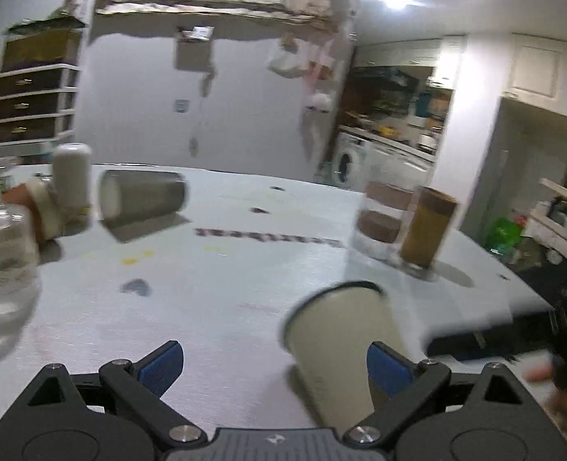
The vector from the surface at 267,99 to the surface at 302,80 has a length of 178 millimeters.
The distance from the camera to the surface at 193,285 exceeds that to the surface at 121,407 by 218 millimeters.
The distance of the surface at 226,315 from the surface at 193,285 is about 52 millimeters.
The estimated depth of the surface at 224,316 from the camera is 253 millimeters.
